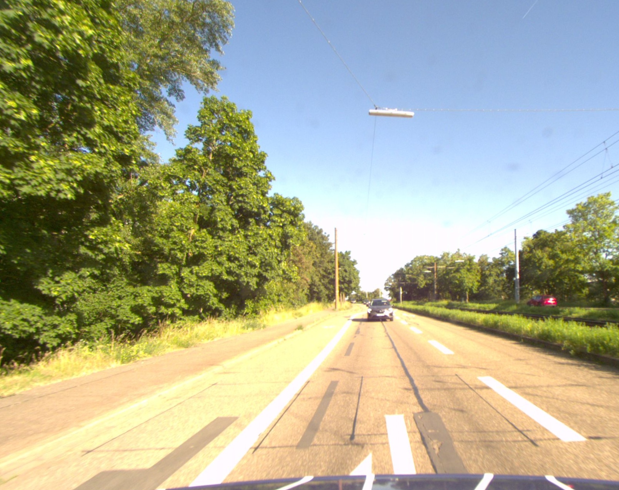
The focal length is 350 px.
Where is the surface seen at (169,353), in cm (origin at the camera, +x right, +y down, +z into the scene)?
(-438, 346, 1162)

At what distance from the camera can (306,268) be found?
40.3m

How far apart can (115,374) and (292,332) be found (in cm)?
980

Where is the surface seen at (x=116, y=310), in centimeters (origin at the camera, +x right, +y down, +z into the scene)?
(-1037, 368, 2085)

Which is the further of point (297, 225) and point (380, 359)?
point (297, 225)

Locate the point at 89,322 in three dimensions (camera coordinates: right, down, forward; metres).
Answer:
(-11.41, 4.19, 20.25)

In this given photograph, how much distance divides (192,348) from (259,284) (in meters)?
8.26

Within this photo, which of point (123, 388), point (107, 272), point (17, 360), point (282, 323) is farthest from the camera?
point (282, 323)

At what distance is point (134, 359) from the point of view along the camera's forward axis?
32.1 ft

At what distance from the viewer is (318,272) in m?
49.9

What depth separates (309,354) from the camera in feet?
35.2

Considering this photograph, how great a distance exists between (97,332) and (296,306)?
76.6 feet

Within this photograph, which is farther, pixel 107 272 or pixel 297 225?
pixel 297 225

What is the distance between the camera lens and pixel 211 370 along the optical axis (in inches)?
337

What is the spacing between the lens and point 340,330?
60.1 feet

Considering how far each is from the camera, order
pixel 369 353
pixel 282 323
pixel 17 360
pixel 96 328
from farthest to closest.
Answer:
pixel 282 323 → pixel 96 328 → pixel 17 360 → pixel 369 353

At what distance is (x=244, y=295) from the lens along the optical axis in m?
23.8

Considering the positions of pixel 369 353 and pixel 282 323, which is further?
pixel 282 323

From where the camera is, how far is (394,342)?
12300 mm

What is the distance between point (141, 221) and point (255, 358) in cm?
2536

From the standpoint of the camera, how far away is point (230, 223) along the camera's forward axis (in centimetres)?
1896

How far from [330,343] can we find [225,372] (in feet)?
17.6

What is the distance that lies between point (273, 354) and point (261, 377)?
3.27 m
